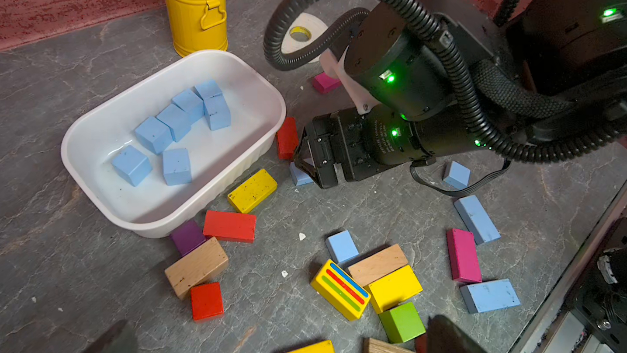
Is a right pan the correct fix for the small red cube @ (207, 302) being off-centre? no
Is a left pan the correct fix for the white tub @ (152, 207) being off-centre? yes
